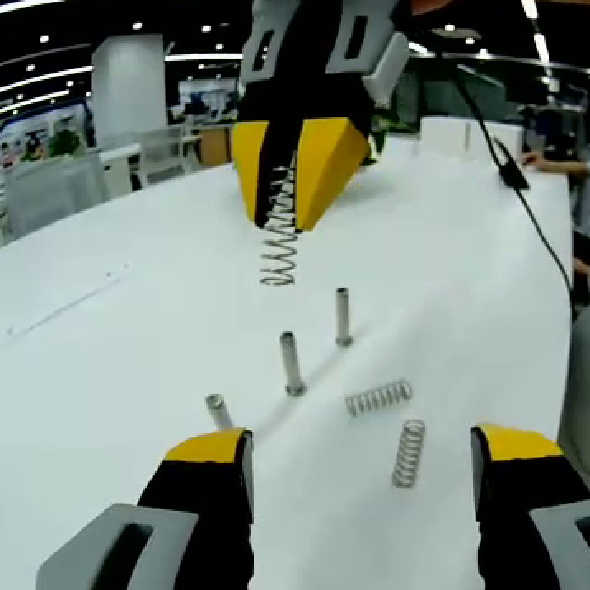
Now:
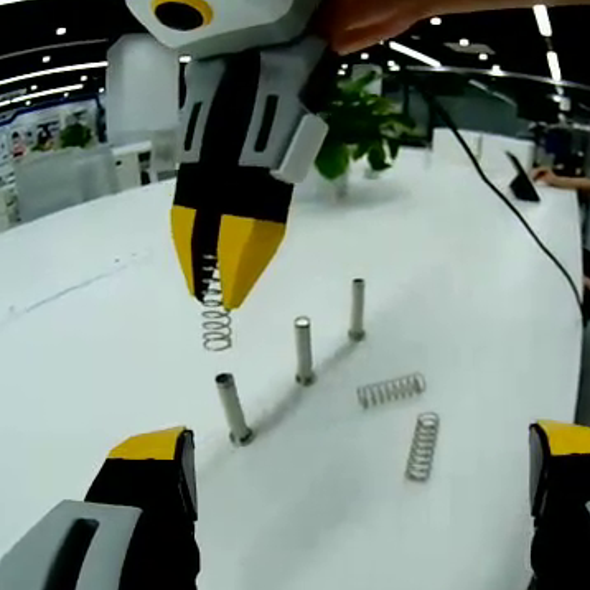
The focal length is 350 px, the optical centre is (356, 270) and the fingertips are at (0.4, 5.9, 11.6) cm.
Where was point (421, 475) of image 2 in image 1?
[408, 482]
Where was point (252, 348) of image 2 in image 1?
[242, 364]
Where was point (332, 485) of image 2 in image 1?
[322, 493]
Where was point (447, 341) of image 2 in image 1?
[434, 345]
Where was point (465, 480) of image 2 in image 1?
[450, 487]
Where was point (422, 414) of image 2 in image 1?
[408, 421]
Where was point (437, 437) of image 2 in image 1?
[422, 444]
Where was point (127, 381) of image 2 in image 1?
[127, 399]
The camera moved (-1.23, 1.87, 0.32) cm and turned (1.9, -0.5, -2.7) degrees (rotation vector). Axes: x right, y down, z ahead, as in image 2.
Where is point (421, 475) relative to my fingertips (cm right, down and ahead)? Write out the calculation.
In image 1: (408, 482)
Lens distortion: too large to triangulate
Depth by eye ≈ 19.2 cm
Right of the camera ≈ 4.2 cm
Down from the camera ≈ 13.0 cm
Offset = (right, down, depth) - fingertips = (4.2, 13.0, 19.2) - (0.4, 5.9, 11.6) = (3.8, 7.1, 7.6) cm
Between the fingers? no
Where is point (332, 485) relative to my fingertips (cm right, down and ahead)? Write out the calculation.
In image 1: (322, 493)
Lens distortion: too large to triangulate
Depth by eye ≈ 18.7 cm
Right of the camera ≈ -1.5 cm
Down from the camera ≈ 13.3 cm
Offset = (right, down, depth) - fingertips = (-1.5, 13.3, 18.7) - (0.4, 5.9, 11.6) = (-1.9, 7.4, 7.1) cm
Between the fingers? no
